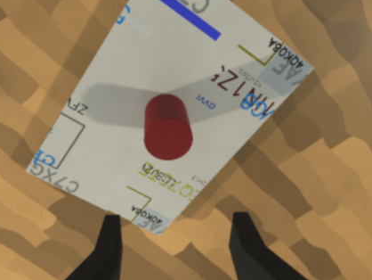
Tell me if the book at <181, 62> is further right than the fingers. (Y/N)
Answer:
Y
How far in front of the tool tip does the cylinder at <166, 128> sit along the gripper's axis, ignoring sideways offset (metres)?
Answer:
0.071 metres
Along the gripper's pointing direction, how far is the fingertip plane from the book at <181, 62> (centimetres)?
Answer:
11.2 centimetres
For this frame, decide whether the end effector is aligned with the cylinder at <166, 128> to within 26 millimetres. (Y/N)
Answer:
Y
